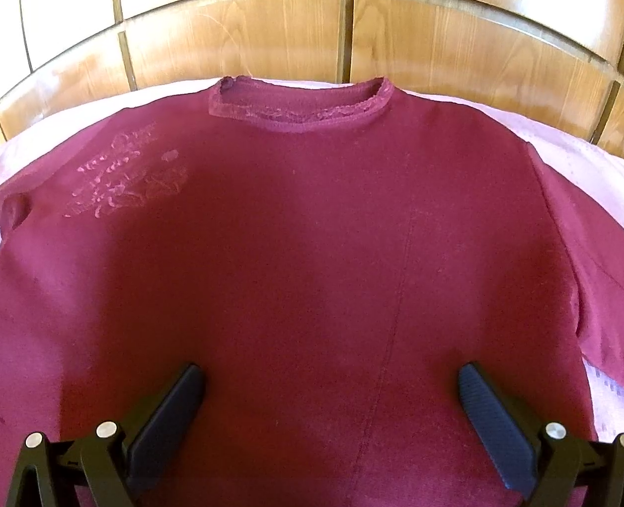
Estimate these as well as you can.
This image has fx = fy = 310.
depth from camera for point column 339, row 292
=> 12.7 cm.
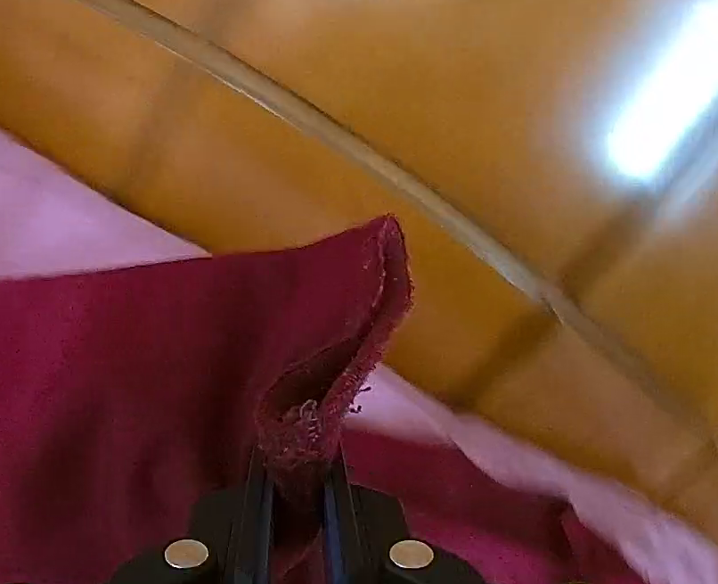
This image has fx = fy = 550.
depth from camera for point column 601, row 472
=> 64.8 cm.
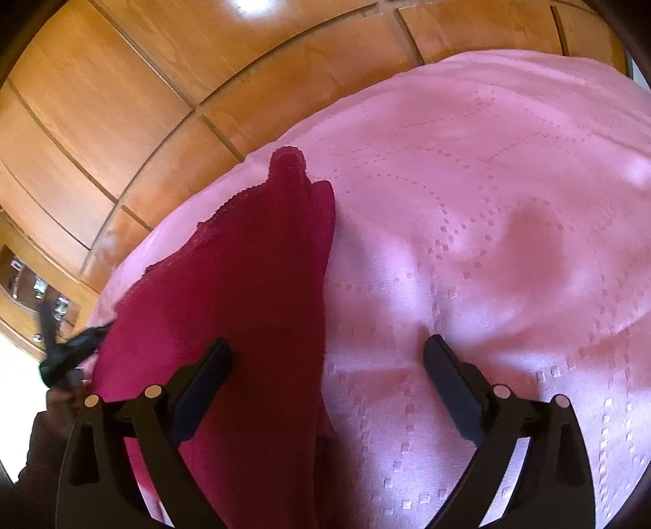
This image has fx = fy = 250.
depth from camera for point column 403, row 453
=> 9.0 cm.
